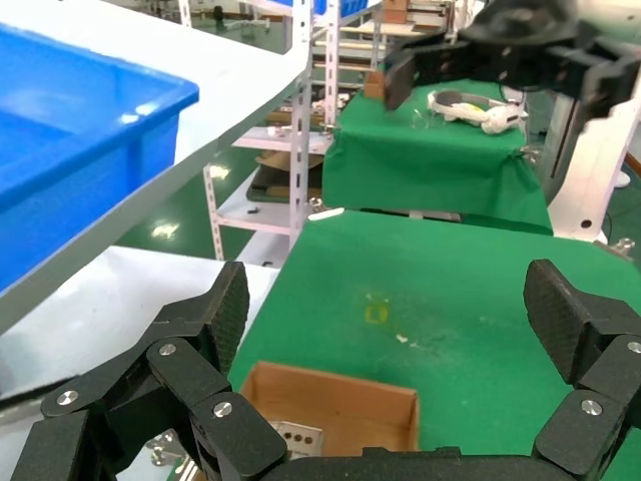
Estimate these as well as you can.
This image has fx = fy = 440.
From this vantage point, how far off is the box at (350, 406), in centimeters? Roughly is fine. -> 47 cm from the camera.
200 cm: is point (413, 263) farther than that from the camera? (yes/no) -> No.
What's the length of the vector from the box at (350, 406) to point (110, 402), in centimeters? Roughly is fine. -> Somewhere around 41 cm.
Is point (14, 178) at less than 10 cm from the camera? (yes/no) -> No.
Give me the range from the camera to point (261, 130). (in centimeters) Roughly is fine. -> 158 cm from the camera.
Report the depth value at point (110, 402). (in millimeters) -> Maybe 98 mm.
